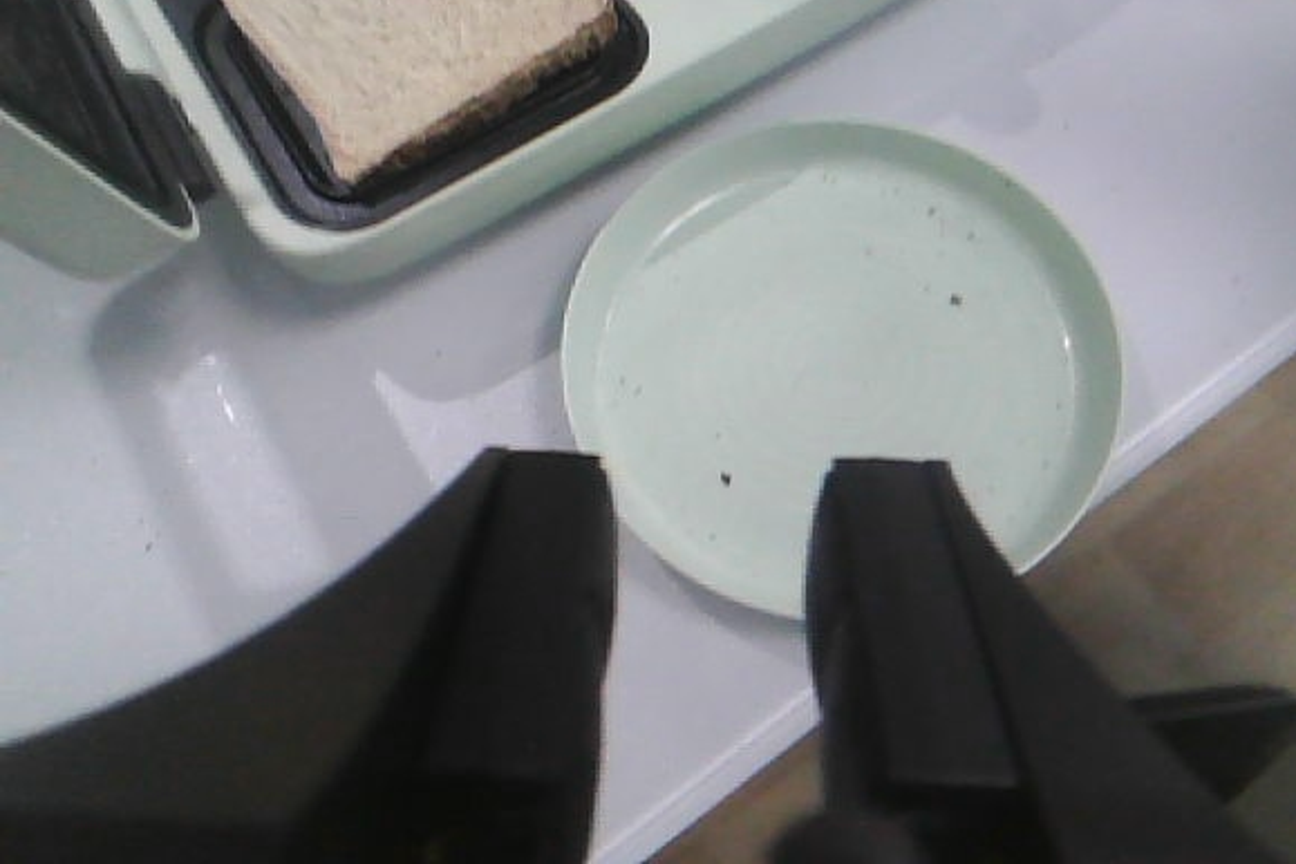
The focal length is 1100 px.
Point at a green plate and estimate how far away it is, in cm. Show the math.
Pixel: (813, 294)
Opposite edges: (569, 418), (1108, 304)
Size in the image = √((1108 − 569)² + (418 − 304)²) = 551 px
Physical size ≈ 18.5 cm
Depth = focal length × physical size ÷ size in the image = 1100 × 18.5 ÷ 551 = 36.9 cm
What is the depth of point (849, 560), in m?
0.095
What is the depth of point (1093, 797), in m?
0.069
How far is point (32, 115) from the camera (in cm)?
25.5
